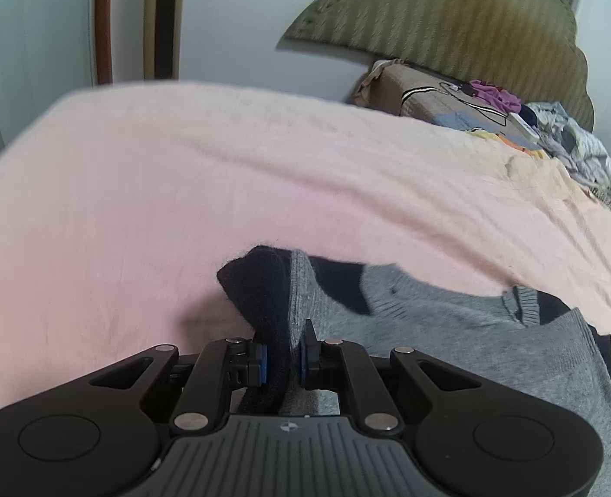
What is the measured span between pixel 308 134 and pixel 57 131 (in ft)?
1.167

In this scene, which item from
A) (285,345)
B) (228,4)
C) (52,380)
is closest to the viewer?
(285,345)

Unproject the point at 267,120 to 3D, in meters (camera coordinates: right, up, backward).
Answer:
(-0.051, 0.177, -0.424)

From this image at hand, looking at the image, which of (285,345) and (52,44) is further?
(52,44)

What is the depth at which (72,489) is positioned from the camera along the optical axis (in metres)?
0.033

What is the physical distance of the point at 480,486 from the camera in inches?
1.58

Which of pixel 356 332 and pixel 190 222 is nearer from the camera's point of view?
pixel 356 332

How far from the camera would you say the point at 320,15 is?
99.4cm

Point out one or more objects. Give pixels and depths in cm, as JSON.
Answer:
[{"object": "bed", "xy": [162, 203], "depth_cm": 27.6}, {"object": "sweater", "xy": [443, 334], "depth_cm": 23.0}, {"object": "headboard", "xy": [443, 17], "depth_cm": 100.3}, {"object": "box", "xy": [417, 90], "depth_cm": 92.1}]

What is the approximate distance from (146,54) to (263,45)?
455 millimetres

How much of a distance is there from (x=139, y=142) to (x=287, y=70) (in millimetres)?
1028

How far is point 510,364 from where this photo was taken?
205 millimetres

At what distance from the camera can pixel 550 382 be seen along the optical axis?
0.676 feet

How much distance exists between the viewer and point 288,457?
51 mm

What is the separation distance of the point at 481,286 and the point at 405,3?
1.228 metres

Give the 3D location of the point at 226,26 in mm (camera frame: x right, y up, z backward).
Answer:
(-284, 843, -992)

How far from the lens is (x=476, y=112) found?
91.2cm

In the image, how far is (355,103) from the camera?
1.191 meters
